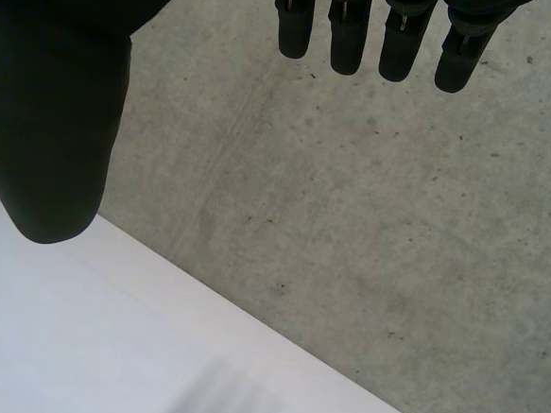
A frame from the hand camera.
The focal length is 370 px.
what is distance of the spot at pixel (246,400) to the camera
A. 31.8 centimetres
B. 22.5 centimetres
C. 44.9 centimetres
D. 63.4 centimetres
C
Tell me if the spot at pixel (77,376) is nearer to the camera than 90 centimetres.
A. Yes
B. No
A
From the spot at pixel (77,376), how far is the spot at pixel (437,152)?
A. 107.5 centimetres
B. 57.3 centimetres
B
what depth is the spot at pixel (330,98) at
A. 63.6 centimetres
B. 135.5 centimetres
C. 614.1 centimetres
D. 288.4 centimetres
A
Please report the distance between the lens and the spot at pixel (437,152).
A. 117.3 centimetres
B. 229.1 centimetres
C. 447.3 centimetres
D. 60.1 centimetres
D
